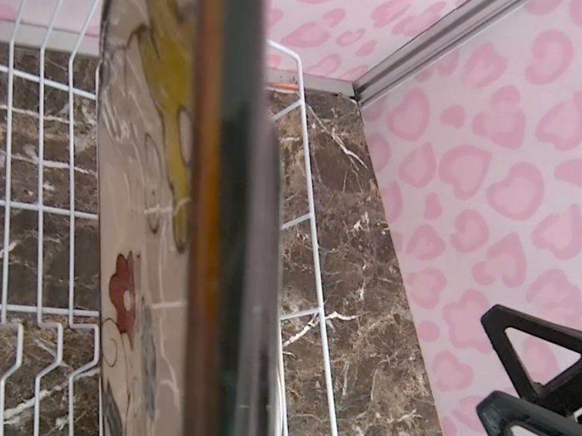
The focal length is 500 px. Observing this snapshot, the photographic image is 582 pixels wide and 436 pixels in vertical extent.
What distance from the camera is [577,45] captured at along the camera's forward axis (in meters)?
0.685

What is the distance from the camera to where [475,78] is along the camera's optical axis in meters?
0.771

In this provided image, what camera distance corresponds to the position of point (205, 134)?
0.065 meters

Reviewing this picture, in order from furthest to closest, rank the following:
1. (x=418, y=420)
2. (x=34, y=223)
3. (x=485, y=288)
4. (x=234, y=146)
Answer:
(x=485, y=288), (x=418, y=420), (x=34, y=223), (x=234, y=146)

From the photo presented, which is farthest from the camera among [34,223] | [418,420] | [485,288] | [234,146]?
[485,288]

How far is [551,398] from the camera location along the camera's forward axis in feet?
1.058

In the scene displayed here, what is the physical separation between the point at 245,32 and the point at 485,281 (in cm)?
76.6

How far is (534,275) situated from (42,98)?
0.645 meters

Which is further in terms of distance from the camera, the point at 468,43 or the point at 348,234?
the point at 468,43

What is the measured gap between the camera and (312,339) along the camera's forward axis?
0.597 m

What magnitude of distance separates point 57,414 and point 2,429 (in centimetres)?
4.2

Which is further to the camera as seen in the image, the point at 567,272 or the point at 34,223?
the point at 567,272

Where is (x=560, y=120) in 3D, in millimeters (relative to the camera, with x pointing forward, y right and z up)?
(701, 337, 109)

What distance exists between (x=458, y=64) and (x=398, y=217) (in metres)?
0.226

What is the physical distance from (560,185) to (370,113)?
0.311 metres

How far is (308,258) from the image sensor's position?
0.633 m

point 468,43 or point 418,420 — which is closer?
point 418,420

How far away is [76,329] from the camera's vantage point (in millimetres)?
402

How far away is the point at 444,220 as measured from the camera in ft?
2.644

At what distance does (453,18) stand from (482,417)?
634mm

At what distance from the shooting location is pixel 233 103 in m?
0.065

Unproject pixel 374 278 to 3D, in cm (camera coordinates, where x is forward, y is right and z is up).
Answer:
(71.7, 11.3, -8.3)

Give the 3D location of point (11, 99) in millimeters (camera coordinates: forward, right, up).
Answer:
(427, -244, 95)
